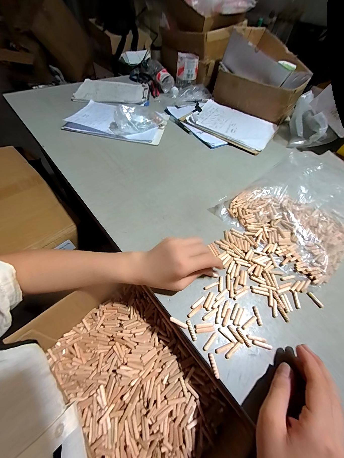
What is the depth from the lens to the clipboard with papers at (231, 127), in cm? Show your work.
Opposite edges: (192, 112), (268, 142)
Real size across the view: about 31.3 cm
Size in the image = sqrt((268 - 192)^2 + (142 - 112)^2) = 82 px
Focal length: about 170 px
Distance from the camera = focal length * real size / size in the image = 170 * 31.3 / 82 = 64.9 cm
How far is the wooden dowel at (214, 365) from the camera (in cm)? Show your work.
Opposite edges: (209, 352), (218, 379)
Real size across the view: about 4.0 cm
Size in the image = sqrt((218 - 209)^2 + (379 - 352)^2) = 28 px
Distance from the camera = focal length * real size / size in the image = 170 * 4.0 / 28 = 24.3 cm
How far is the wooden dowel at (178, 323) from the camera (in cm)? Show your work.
Opposite edges: (169, 318), (187, 327)
Real size across the view: about 3.2 cm
Size in the image = sqrt((187 - 169)^2 + (327 - 318)^2) = 20 px
Distance from the camera = focal length * real size / size in the image = 170 * 3.2 / 20 = 27.2 cm
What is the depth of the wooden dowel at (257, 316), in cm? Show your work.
Opposite edges: (254, 305), (260, 326)
Real size across the view: about 3.6 cm
Size in the image = sqrt((260 - 254)^2 + (326 - 305)^2) = 22 px
Distance from the camera = focal length * real size / size in the image = 170 * 3.6 / 22 = 27.8 cm
